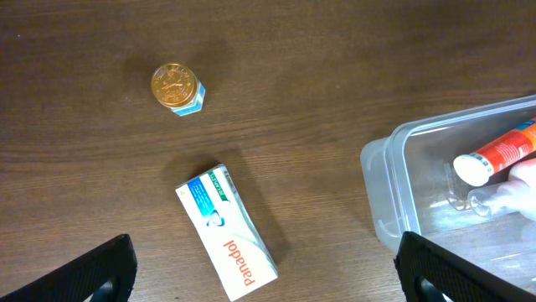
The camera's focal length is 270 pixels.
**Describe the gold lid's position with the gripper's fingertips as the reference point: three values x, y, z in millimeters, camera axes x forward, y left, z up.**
(146, 83, 95)

